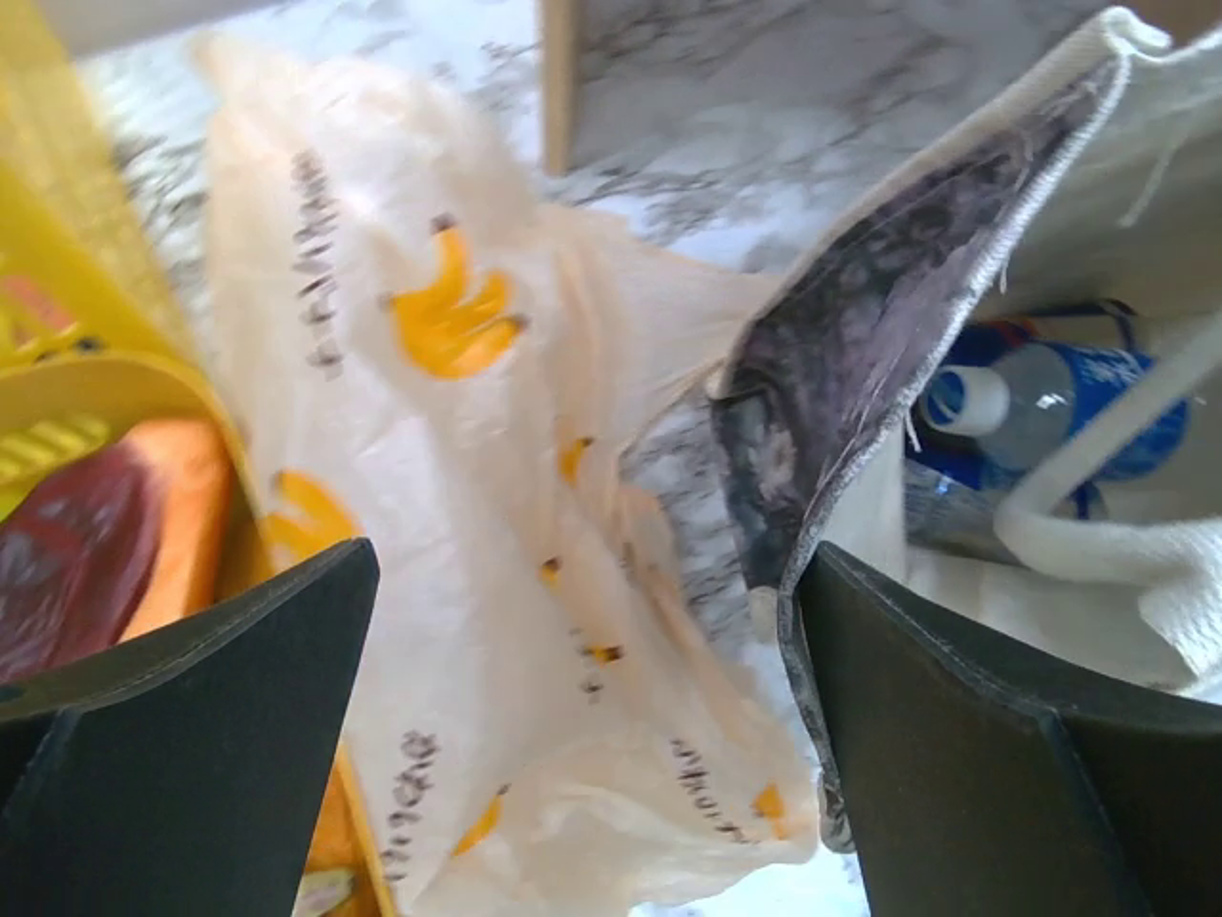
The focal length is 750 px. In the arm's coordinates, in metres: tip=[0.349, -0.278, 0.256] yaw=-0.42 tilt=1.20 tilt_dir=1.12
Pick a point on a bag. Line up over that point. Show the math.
Bag: at (451, 348)
Where the gripper would land: (572, 624)
Error right in the image ≈ -0.041 m
Error up in the image ≈ 0.085 m
Image right, in the arm's axes = (cos(yaw), sin(yaw)) = (cos(-0.42), sin(-0.42)) = (0.913, -0.408)
Image up, in the arm's axes = (-sin(yaw), cos(yaw)) = (0.408, 0.913)
Move = error right * image right + error up * image up = -0.041 * (0.913, -0.408) + 0.085 * (0.408, 0.913) = (-0.003, 0.094) m
Goal = tip + move = (0.349, -0.278) + (-0.003, 0.094) = (0.346, -0.184) m
Length of the move = sqrt((-0.003)^2 + 0.094^2) = 0.094 m
Already lined up (within 0.02 m)? 0.094 >= 0.02, so no
